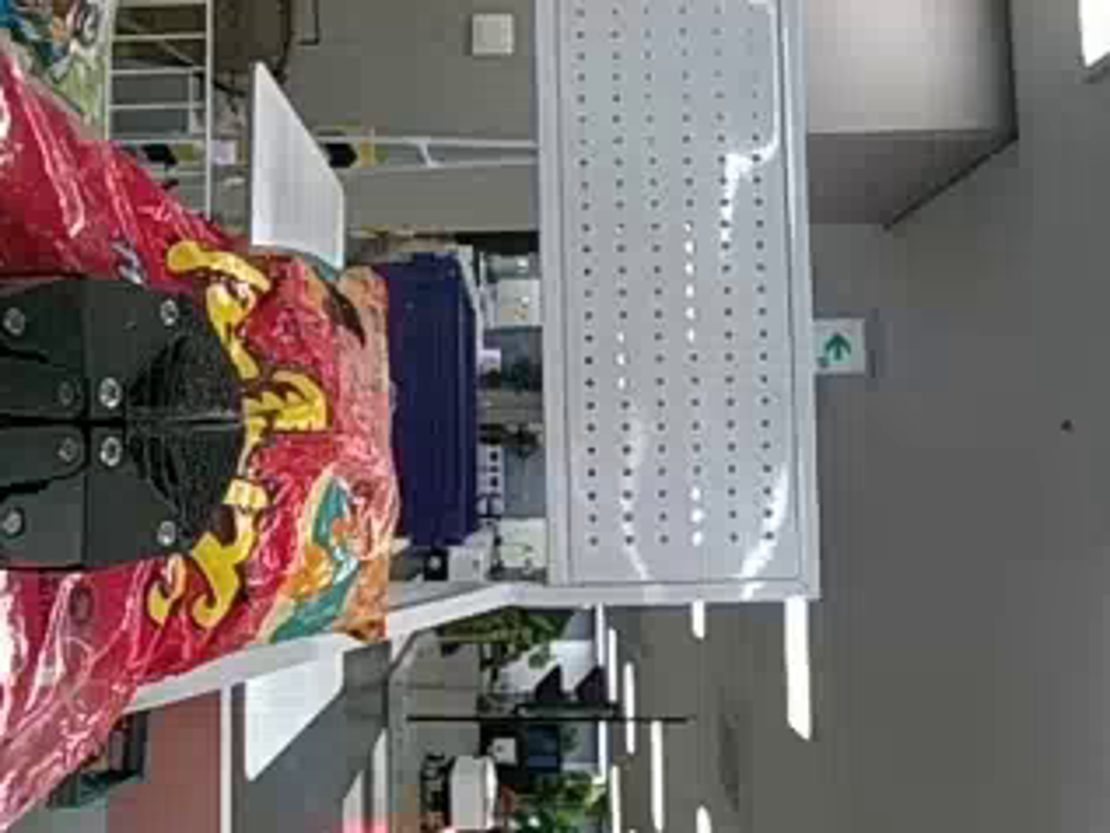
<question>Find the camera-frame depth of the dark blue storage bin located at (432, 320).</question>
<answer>The dark blue storage bin located at (432, 320) is at a depth of 140.3cm.</answer>
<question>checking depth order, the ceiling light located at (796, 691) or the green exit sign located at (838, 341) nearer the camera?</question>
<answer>The nearer to the camera, of the ceiling light located at (796, 691) and the green exit sign located at (838, 341), is the green exit sign.</answer>
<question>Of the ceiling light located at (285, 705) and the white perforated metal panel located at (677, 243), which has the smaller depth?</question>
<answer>Out of the ceiling light located at (285, 705) and the white perforated metal panel located at (677, 243), closest to the camera is the white perforated metal panel.</answer>
